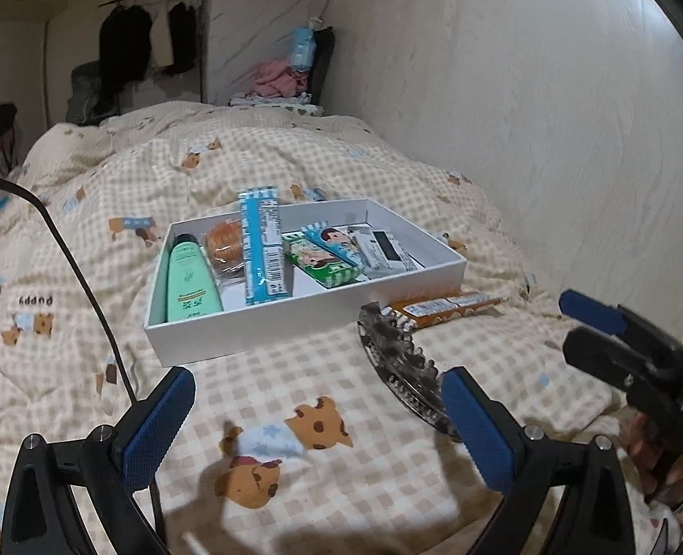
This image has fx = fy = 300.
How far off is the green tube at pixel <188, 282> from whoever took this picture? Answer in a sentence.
Along the camera's viewing axis, the green tube at pixel <188, 282> is 23.6 centimeters out.

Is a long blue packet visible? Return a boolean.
True

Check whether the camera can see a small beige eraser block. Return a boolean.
False

